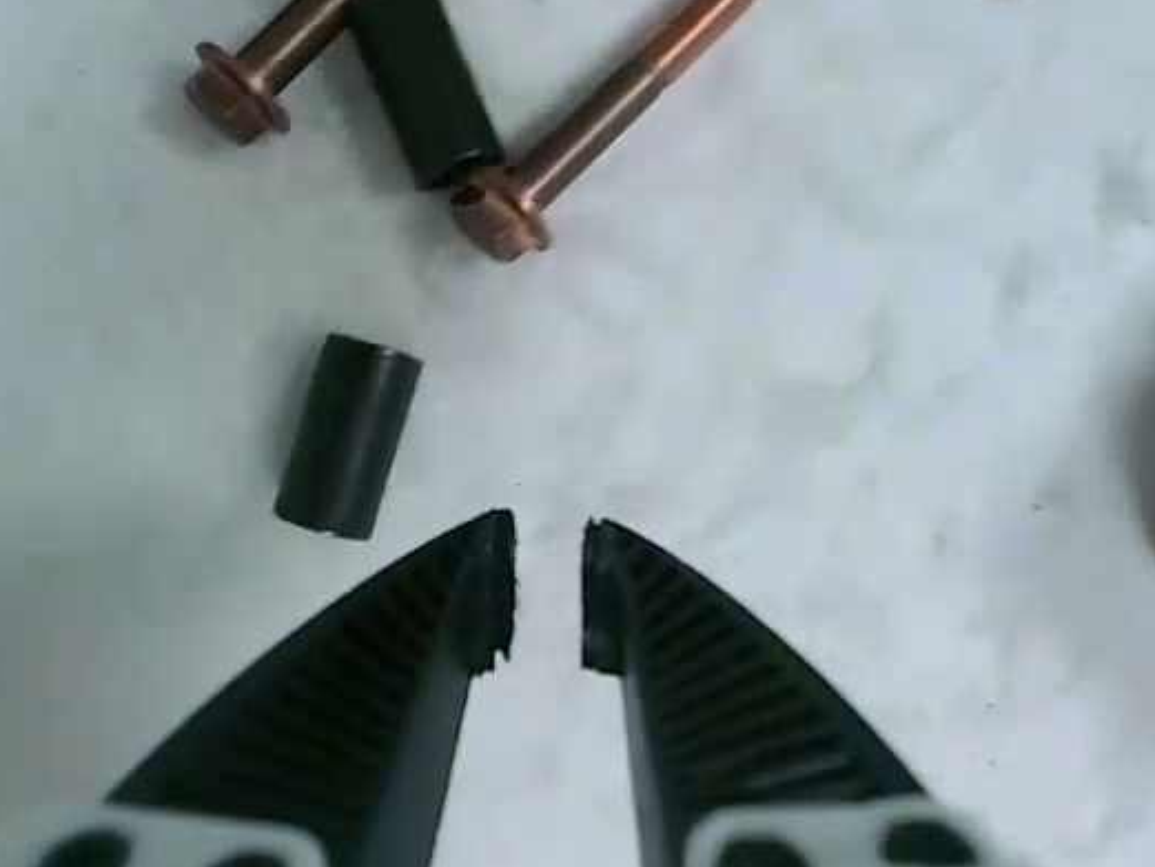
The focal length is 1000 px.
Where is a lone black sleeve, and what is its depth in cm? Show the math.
Position in the image: (351, 433)
Edges: (319, 530), (375, 345)
Size in the image = sqrt((375 - 319)^2 + (530 - 345)^2) = 193 px
True size ≈ 3.2 cm
Distance = focal length * true size / size in the image = 1000 * 3.2 / 193 = 16.6 cm
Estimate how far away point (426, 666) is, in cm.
10.1
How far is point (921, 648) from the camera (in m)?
0.188
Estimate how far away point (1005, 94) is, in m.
0.196
